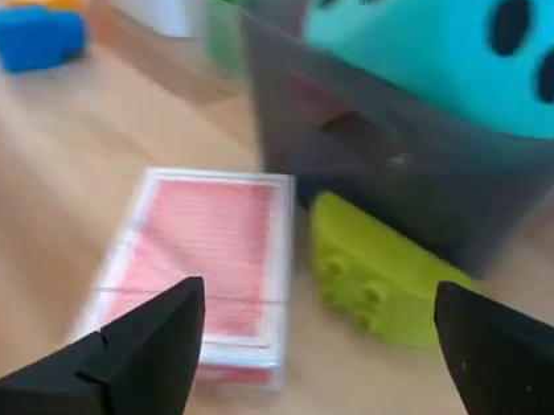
If a function returns true when its first argument is farther from the camera, does `check(the blue brick seen at (36, 36), the pack)` return true?
a) no
b) yes

b

If an editor dragged the two together until they overlapped, respecting occlusion by depth, which of the lime brick seen at (380, 278) or the blue brick seen at (36, 36) would stay fully visible?
a) the blue brick
b) the lime brick

b

Would choosing the lime brick seen at (380, 278) be an error if the request was for whichever of the lime brick seen at (380, 278) and the pack is further left in the image?
a) no
b) yes

b

Which way, right or left, would the lime brick seen at (380, 278) travel in the picture if someone kicked it straight away from the pack?
a) left
b) right

b

